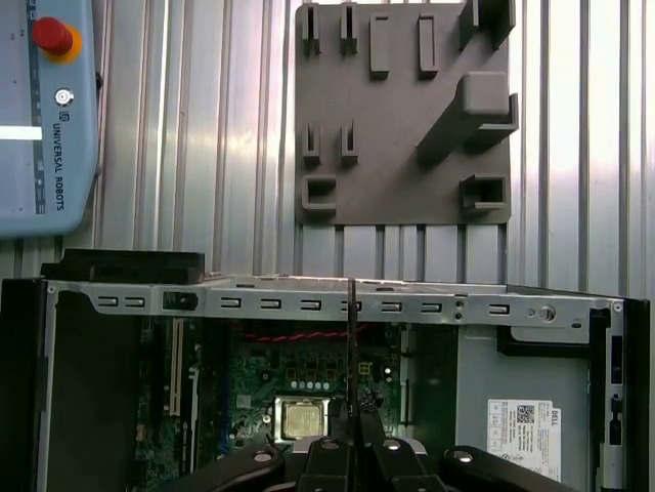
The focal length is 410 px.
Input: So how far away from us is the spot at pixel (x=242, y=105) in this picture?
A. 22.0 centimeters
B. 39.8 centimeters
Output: B.
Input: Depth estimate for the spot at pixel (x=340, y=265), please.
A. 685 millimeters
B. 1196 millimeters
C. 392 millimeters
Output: C.
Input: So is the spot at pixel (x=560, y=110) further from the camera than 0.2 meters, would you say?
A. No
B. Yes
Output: B.
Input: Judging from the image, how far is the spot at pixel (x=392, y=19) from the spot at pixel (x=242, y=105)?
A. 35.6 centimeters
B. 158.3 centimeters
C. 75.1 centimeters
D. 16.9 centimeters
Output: D.
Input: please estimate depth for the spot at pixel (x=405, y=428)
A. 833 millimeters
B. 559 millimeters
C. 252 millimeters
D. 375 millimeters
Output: D.
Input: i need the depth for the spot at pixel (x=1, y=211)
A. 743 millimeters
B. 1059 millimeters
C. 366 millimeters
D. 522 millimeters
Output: C.
